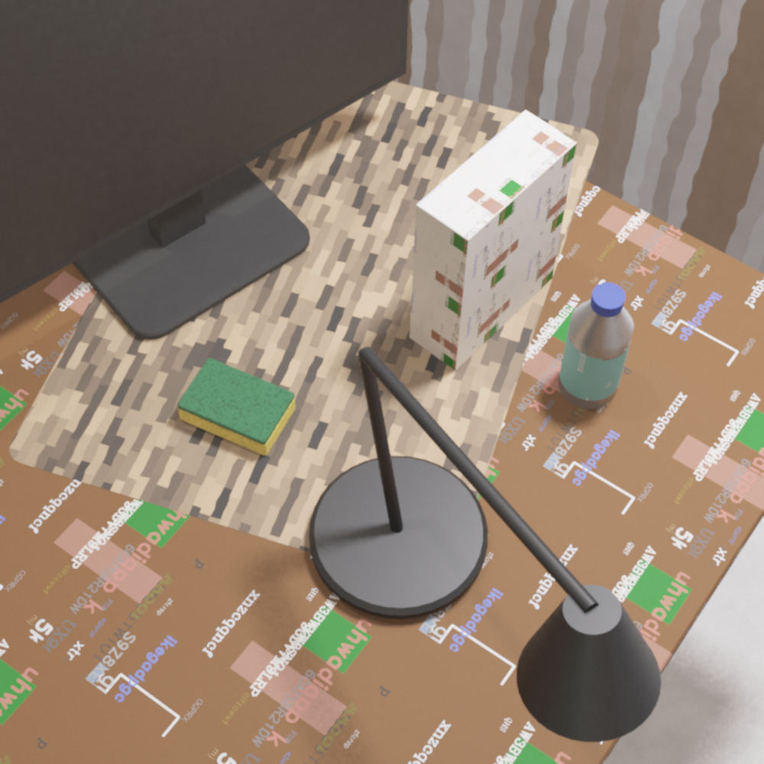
* **the spot at (544, 603) z-depth (feet):** 4
* **distance camera to the box at (489, 237) (feet):** 4
* **depth at the bottle at (596, 348) (feet):** 4
* **range to the sponge at (237, 406) (feet):** 5
* **depth of the monitor at (164, 133) (feet):** 4
